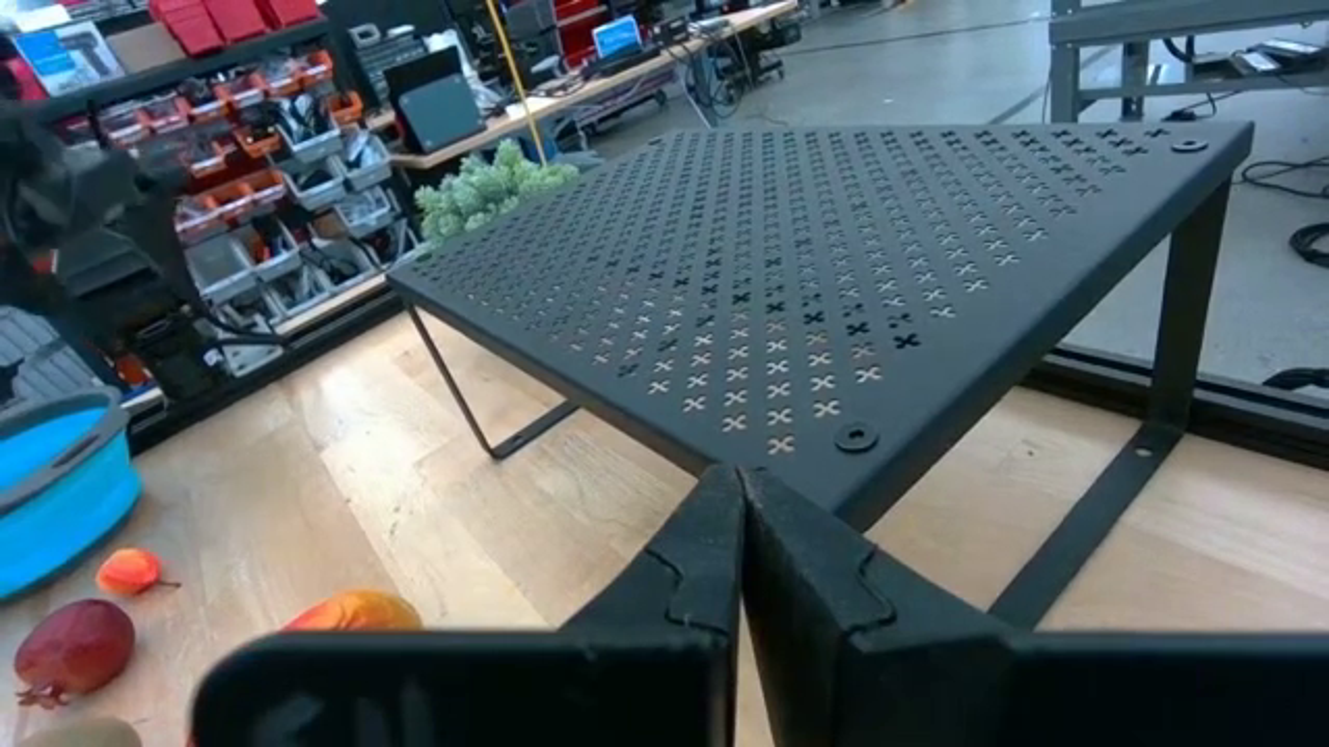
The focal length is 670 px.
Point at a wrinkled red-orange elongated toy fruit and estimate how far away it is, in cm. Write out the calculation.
Location: (358, 611)
Edge pixels: (306, 610), (416, 610)
Size in pixels = 416 - 306 = 110 px
Actual size ≈ 4.7 cm
Distance = focal length · actual size / size in pixels = 670 · 4.7 / 110 = 28.6 cm
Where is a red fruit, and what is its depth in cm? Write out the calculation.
Location: (75, 650)
Edge pixels: (53, 613), (88, 691)
Size in pixels = √((88 - 53)² + (691 - 613)²) = 85 px
Actual size ≈ 4.6 cm
Distance = focal length · actual size / size in pixels = 670 · 4.6 / 85 = 36.3 cm
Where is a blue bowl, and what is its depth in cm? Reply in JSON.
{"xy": [71, 486], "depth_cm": 46.2}
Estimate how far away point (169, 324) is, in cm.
61.1
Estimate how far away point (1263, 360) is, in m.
1.439
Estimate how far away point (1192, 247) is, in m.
0.249
